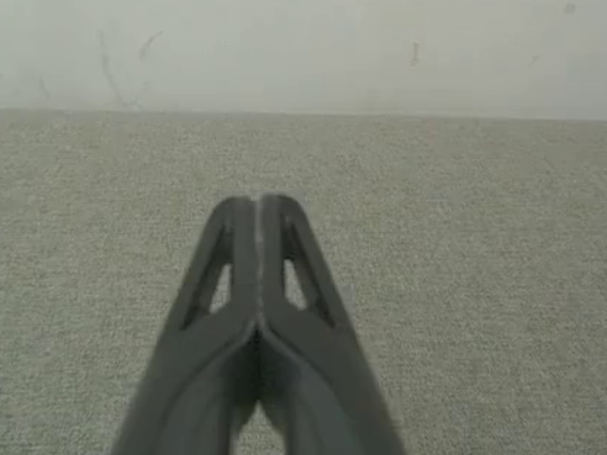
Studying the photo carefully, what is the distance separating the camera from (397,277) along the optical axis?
30.8 centimetres

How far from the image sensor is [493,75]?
601mm

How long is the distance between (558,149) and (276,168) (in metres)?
0.156

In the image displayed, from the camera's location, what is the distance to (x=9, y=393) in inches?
10.37

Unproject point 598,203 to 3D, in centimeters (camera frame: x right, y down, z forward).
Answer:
(14.3, -1.2, 35.3)

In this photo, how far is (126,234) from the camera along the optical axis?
332 mm

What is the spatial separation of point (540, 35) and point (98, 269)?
0.427 metres

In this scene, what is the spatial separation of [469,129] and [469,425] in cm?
20.1

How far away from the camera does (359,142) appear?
397 millimetres

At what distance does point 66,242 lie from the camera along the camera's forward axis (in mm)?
327

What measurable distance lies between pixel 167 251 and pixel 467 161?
16.6 centimetres

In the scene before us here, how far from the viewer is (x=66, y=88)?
601 millimetres

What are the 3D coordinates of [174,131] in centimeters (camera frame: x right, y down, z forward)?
(-7.4, -5.4, 40.4)

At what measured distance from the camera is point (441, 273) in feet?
1.023

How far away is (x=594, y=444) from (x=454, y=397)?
4.7 cm

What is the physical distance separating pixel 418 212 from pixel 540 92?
0.327 meters

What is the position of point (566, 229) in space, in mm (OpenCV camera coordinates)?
(120, 0, 336)

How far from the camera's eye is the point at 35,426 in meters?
0.254
